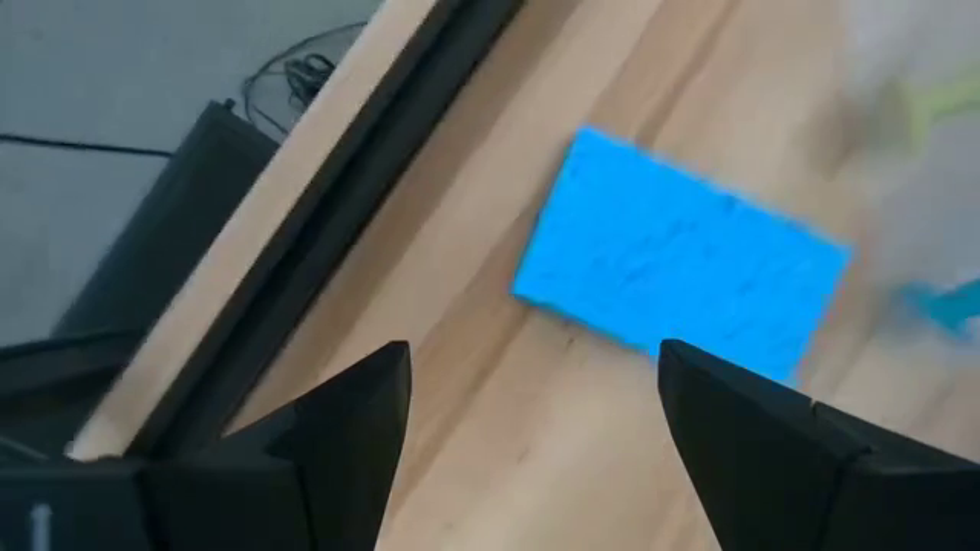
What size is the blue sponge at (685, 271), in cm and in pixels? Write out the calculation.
Physical size ~ 10.3 cm
Edges: (544, 207), (814, 330)
Apparent size = sqrt((814 - 544)**2 + (330 - 207)**2) = 297 px
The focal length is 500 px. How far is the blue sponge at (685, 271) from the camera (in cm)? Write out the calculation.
Distance = focal length * physical size / apparent size = 500 * 10.3 / 297 = 17.3 cm
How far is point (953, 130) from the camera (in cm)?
18.6
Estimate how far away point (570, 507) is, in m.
0.183
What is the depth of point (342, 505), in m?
0.070
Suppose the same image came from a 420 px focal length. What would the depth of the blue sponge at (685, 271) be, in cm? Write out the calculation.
Distance = focal length * physical size / apparent size = 420 * 10.3 / 297 = 14.6 cm
